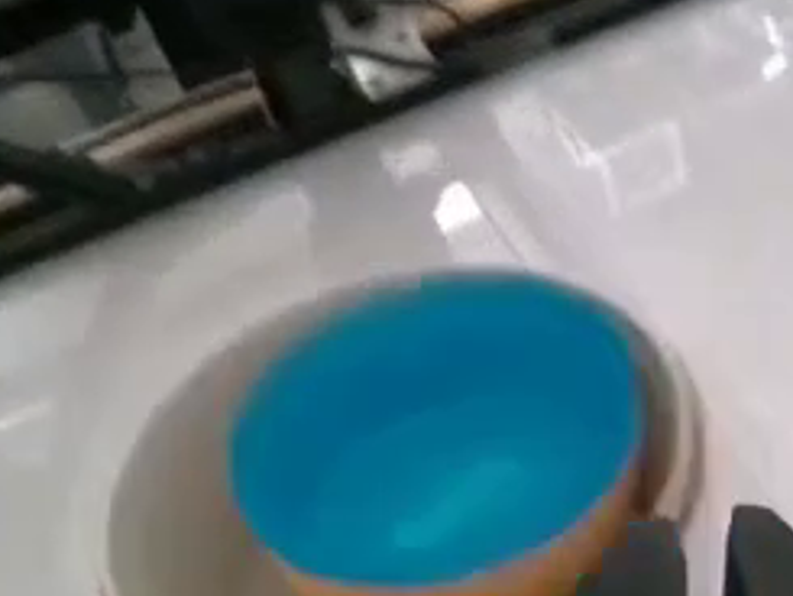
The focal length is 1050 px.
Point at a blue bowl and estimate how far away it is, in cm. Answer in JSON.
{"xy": [441, 425], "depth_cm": 37.0}
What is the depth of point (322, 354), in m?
0.368
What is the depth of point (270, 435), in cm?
35.2
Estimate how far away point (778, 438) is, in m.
0.438
